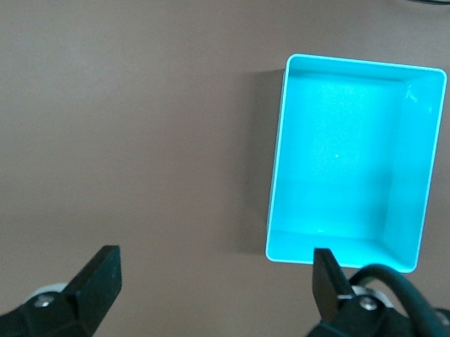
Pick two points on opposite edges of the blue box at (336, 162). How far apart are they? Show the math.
Physical size ≈ 25.0 cm
Endpoints: (276, 156), (431, 173)
Size in pixels = √((431 - 276)² + (173 - 156)²) = 156 px
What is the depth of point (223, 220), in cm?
60.8
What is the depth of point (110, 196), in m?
0.603
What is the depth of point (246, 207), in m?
0.605
